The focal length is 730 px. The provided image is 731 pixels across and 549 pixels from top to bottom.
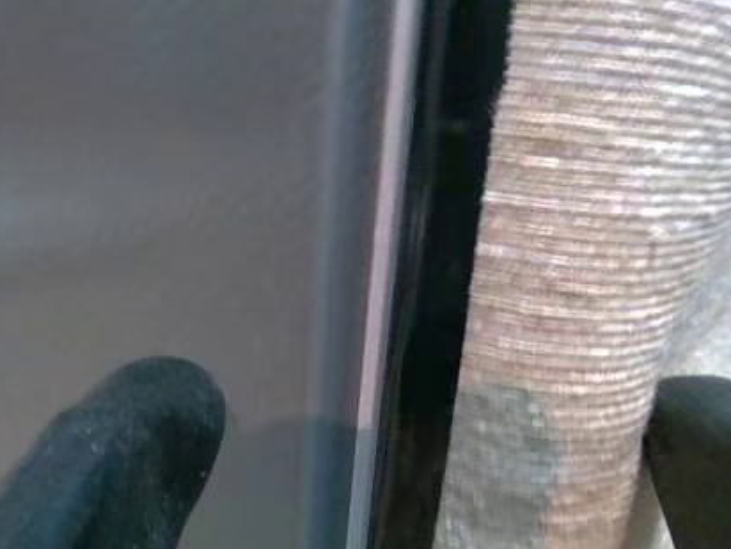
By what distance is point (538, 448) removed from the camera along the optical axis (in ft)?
0.303

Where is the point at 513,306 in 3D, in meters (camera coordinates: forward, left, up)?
(0.087, -0.018, -0.004)

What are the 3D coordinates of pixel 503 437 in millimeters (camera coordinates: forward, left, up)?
(92, -18, -21)

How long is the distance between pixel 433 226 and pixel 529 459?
0.033 m

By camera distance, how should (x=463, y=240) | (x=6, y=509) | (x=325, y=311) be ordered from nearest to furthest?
(x=6, y=509), (x=463, y=240), (x=325, y=311)

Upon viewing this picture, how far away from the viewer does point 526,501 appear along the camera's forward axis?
9.5cm

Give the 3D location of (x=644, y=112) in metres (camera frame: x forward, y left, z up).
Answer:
(0.080, -0.031, 0.018)

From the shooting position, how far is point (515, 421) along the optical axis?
0.091m

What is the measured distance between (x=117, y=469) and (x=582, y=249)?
5.6 cm

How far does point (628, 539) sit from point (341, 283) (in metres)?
0.058

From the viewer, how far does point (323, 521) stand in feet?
0.420

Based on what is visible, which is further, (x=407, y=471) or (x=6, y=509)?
(x=407, y=471)

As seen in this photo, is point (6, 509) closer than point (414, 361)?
Yes

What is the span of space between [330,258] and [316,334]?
0.014 m

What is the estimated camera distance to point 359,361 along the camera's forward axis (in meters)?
0.113

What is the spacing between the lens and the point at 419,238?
0.091m

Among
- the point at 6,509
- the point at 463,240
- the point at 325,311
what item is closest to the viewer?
the point at 6,509

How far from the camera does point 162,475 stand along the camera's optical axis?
0.081m

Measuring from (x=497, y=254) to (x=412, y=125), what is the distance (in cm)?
1.9

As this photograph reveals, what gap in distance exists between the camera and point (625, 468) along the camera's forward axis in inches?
3.74

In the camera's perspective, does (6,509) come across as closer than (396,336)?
Yes

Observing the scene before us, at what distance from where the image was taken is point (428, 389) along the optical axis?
0.092 metres
